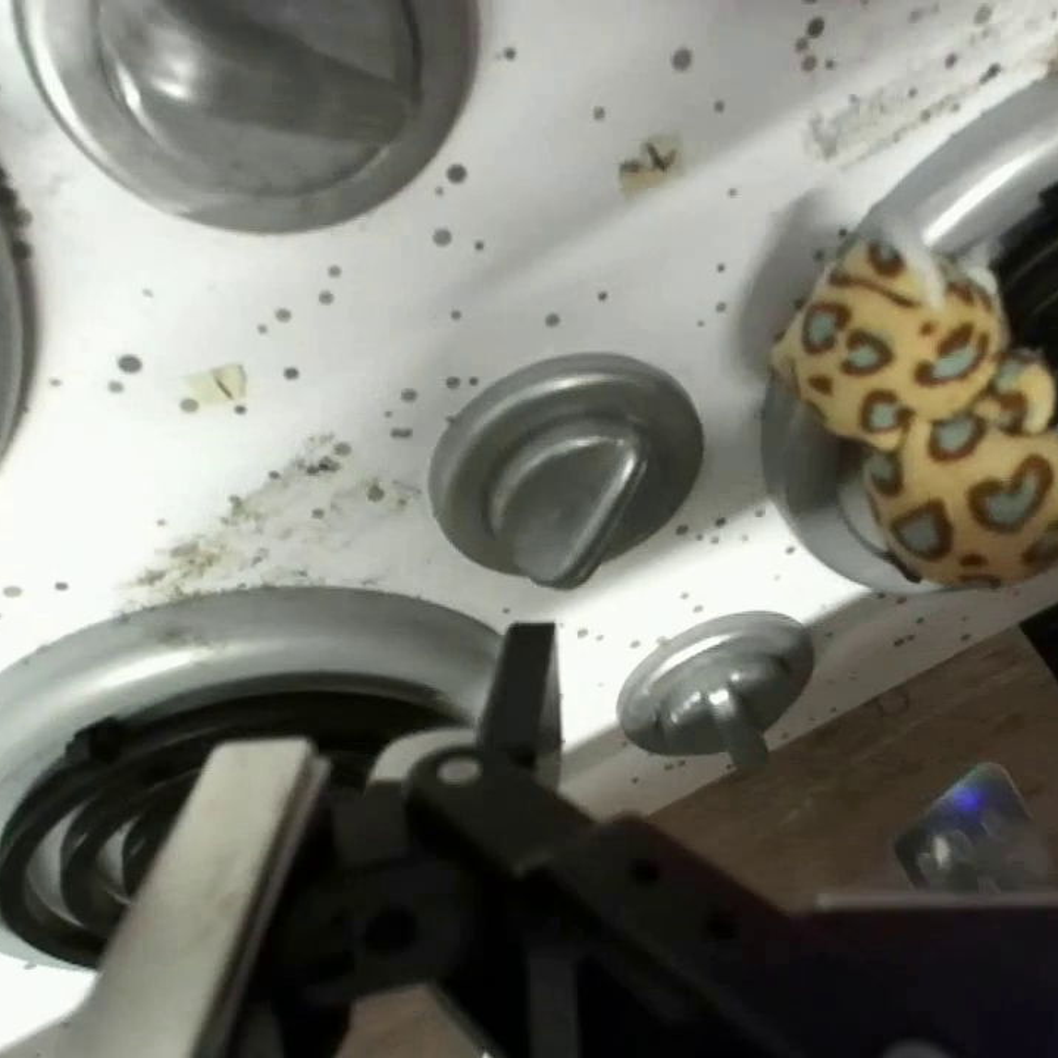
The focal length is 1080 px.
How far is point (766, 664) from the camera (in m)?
0.27
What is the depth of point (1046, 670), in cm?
30.6
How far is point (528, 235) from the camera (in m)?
0.17
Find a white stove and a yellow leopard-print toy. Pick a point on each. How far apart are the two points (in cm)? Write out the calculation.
White stove: at (595, 188), depth ≈ 16.8 cm
Yellow leopard-print toy: at (1001, 494), depth ≈ 16.3 cm
Gap in the image plane ≈ 7.8 cm
Depth gap = 16.8 - 16.3 = 0.5 cm
Straight-line distance = sqrt(gap in the image plane^2 + depth gap^2) = sqrt(7.8^2 + 0.5^2) = 7.8 cm
